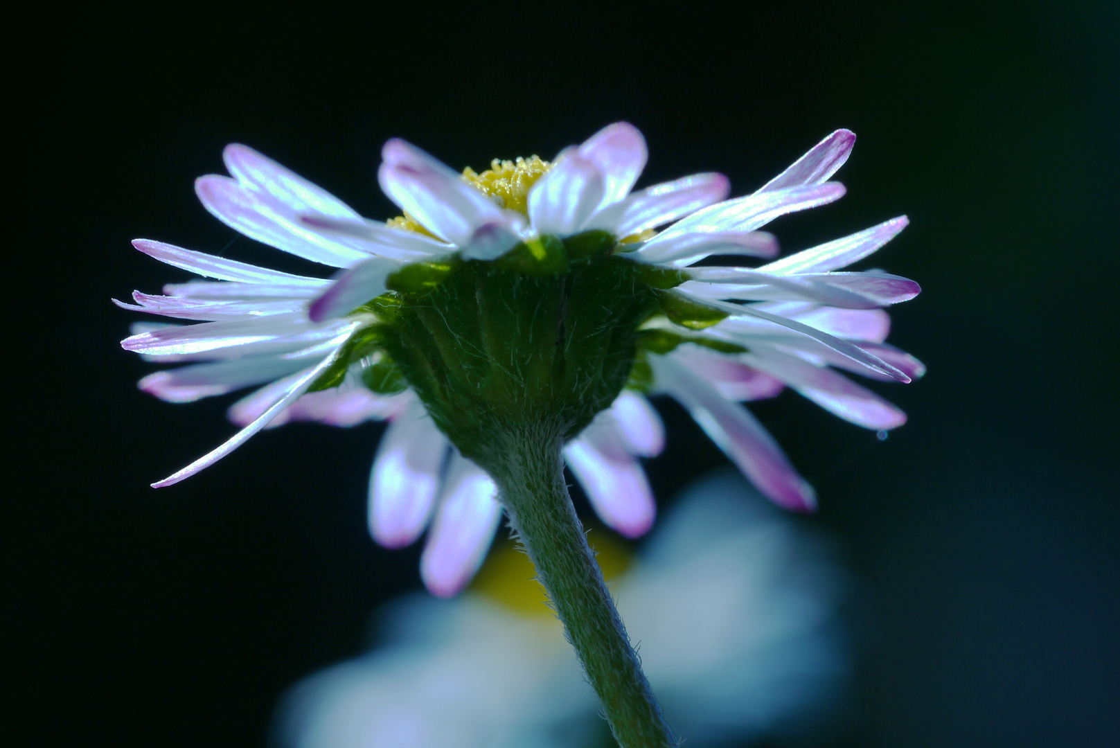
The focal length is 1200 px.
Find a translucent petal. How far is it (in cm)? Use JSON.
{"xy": [736, 435], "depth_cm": 4.0}
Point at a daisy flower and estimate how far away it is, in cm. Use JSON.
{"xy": [520, 230], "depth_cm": 3.0}
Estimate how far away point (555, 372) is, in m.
0.033
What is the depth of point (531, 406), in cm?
3.3
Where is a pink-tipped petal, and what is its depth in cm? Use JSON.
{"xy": [740, 215], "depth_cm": 3.0}
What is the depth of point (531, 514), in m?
0.032
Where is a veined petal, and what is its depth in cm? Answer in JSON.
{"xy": [233, 335], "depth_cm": 3.2}
